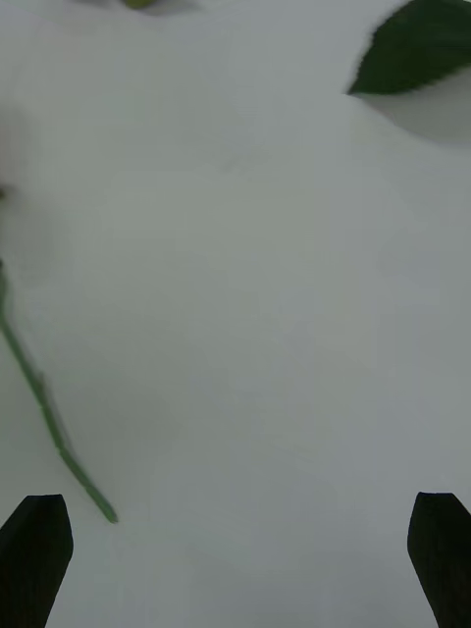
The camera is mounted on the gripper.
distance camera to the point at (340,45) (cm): 26
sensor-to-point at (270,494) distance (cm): 26
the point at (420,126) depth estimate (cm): 25
